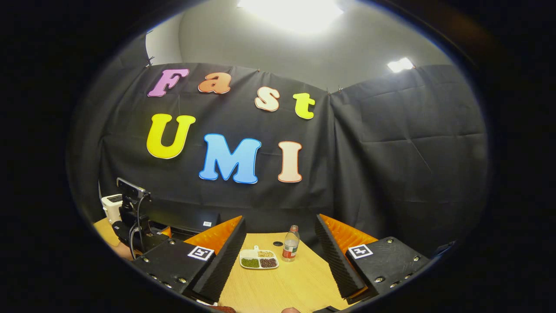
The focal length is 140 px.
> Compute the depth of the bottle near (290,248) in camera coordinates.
Roughly 429 mm.
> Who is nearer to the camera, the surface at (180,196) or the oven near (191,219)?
The oven near (191,219).
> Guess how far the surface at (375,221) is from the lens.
Roughly 572 mm.
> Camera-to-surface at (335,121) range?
Roughly 1020 mm.
